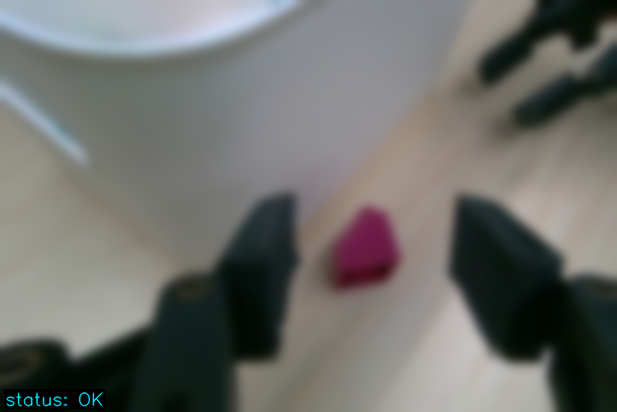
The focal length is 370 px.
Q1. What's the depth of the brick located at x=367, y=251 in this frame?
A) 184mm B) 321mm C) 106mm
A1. A

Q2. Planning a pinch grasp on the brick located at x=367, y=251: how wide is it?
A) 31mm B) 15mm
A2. A

